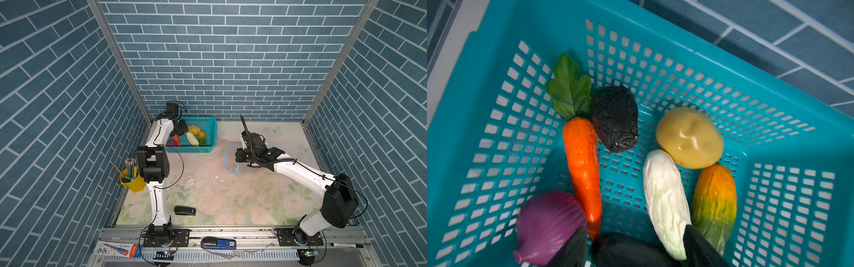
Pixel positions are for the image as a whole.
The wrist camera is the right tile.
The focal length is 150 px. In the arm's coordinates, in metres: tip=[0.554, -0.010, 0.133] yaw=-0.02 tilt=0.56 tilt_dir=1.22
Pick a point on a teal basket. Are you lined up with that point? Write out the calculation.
Teal basket: pixel (773, 92)
Spot straight below the gripper: (617, 190)
Offset right in the image: about 0.132 m
Offset up in the image: about 0.098 m
Image right, in the arm's axes = (cos(yaw), sin(yaw)) = (cos(-0.02), sin(-0.02)) = (1.000, -0.020)
Image up, in the arm's axes = (-sin(yaw), cos(yaw)) = (0.020, 1.000)
Move = offset right * image right + offset up * image up = 0.132 * (1.000, -0.020) + 0.098 * (0.020, 1.000) = (0.134, 0.095) m
Goal = tip + move = (0.554, -0.010) + (0.134, 0.095) = (0.688, 0.085) m
Length of the move = sqrt(0.134^2 + 0.095^2) = 0.164 m
Lined up (within 0.02 m)? 0.164 >= 0.02, so no
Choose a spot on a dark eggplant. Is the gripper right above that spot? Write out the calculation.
Dark eggplant: pixel (627, 250)
Spot straight below the gripper: (617, 190)
Offset right in the image: about 0.010 m
Offset up in the image: about -0.062 m
Image right, in the arm's axes = (cos(yaw), sin(yaw)) = (cos(-0.02), sin(-0.02)) = (1.000, -0.020)
Image up, in the arm's axes = (-sin(yaw), cos(yaw)) = (0.020, 1.000)
Move = offset right * image right + offset up * image up = 0.010 * (1.000, -0.020) + (-0.062) * (0.020, 1.000) = (0.009, -0.062) m
Goal = tip + move = (0.554, -0.010) + (0.009, -0.062) = (0.563, -0.072) m
Length of the move = sqrt(0.009^2 + (-0.062)^2) = 0.063 m
Lined up (within 0.02 m)? 0.063 >= 0.02, so no
